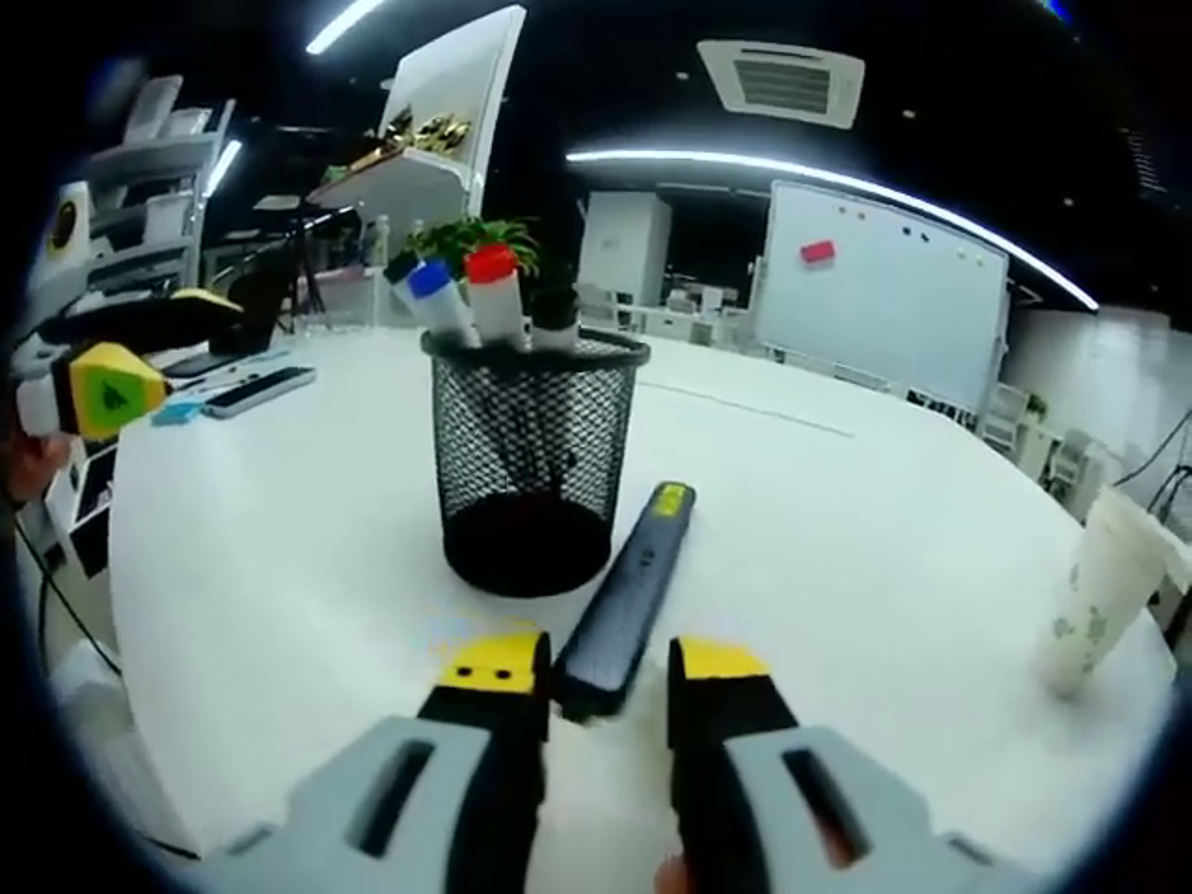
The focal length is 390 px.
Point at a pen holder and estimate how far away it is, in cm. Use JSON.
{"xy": [531, 427], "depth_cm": 12.0}
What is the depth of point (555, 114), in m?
2.84
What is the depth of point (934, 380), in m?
0.96
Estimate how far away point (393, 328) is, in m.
0.88
